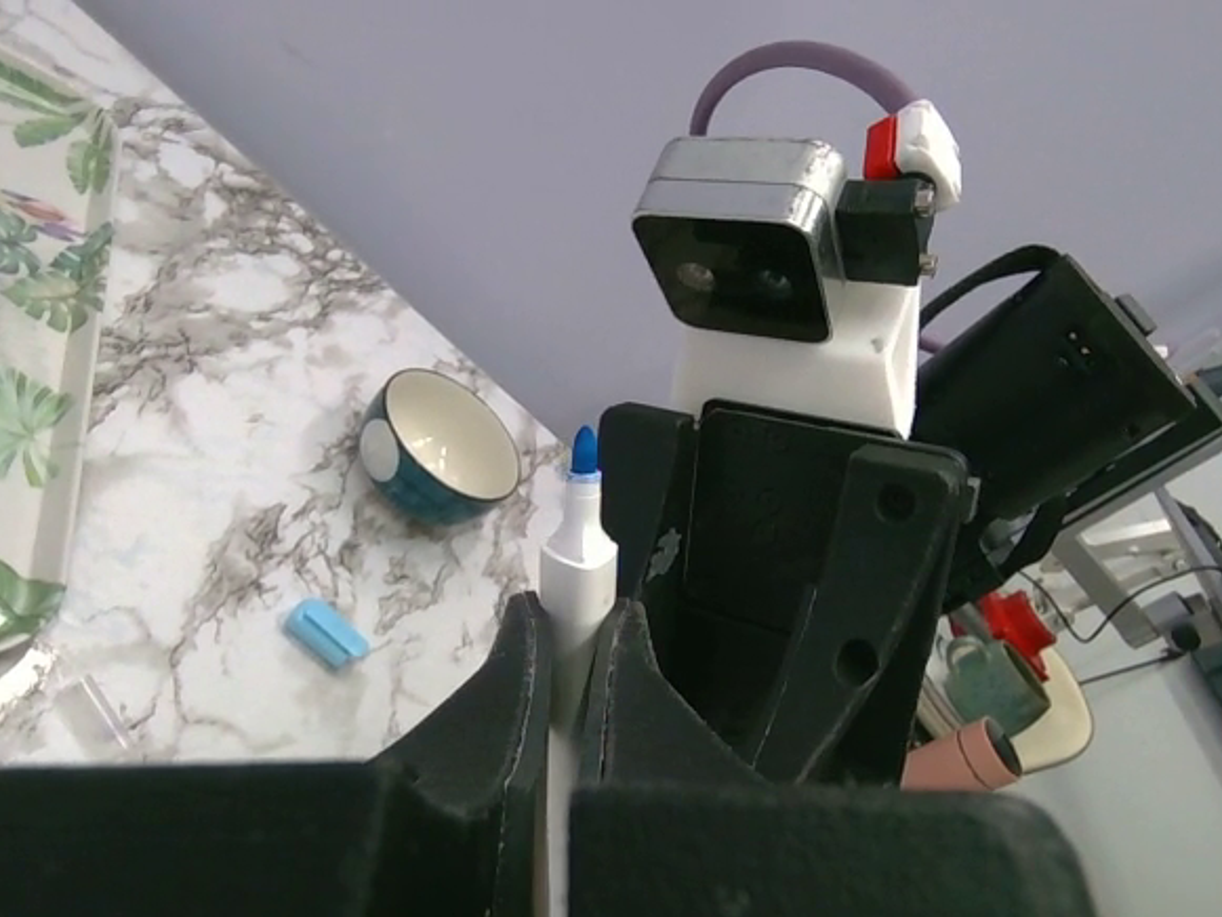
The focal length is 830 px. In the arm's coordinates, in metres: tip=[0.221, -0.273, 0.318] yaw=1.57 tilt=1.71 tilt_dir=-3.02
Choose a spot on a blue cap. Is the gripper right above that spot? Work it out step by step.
Blue cap: at (587, 453)
Going straight down, the gripper lands: below the picture
Offset right in the picture ≈ -0.023 m
Offset up in the picture ≈ 0.001 m
Picture right, in the arm's axes = (cos(yaw), sin(yaw)) = (cos(1.57), sin(1.57)) = (0.001, 1.000)
Picture up, in the arm's axes = (-sin(yaw), cos(yaw)) = (-1.000, 0.001)
Move = offset right * picture right + offset up * picture up = -0.023 * (0.001, 1.000) + 0.001 * (-1.000, 0.001) = (-0.001, -0.023) m
Goal = tip + move = (0.221, -0.273) + (-0.001, -0.023) = (0.220, -0.296) m
Distance to move = sqrt((-0.001)^2 + (-0.023)^2) = 0.023 m
Lined up (within 0.02 m)? 0.023 >= 0.02, so no
